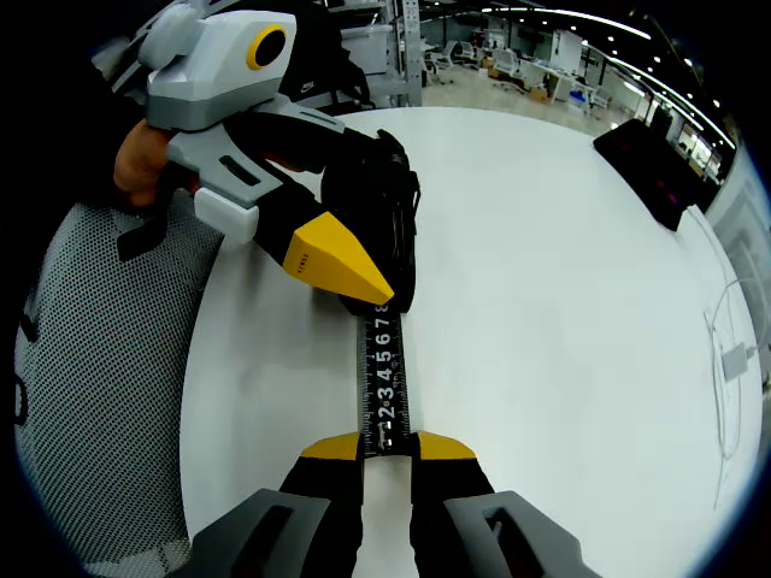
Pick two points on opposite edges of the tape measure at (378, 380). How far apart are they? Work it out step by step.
Actual span ≈ 2.3 cm
Opposite edges: (359, 382), (405, 379)
Span in pixels = √((405 - 359)² + (382 - 379)²) = 46 px
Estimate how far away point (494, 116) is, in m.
0.321
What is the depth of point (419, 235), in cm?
19.2
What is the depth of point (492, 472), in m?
0.112
